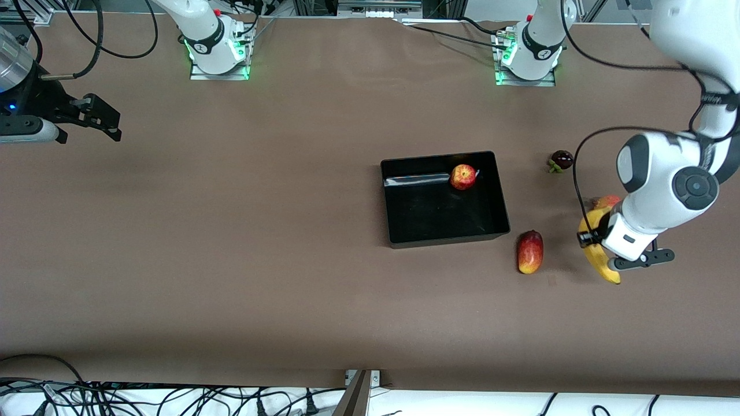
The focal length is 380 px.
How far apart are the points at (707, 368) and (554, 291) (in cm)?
41.7
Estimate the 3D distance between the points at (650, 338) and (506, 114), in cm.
74.4
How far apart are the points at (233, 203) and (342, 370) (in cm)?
56.6
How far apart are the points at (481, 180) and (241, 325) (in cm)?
79.8
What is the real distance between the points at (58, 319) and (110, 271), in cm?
17.1
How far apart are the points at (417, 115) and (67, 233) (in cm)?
109.6
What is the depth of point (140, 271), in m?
1.050
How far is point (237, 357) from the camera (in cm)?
97.9
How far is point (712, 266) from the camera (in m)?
1.057
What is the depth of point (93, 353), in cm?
98.2
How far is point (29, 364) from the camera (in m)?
0.978
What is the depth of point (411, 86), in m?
1.244
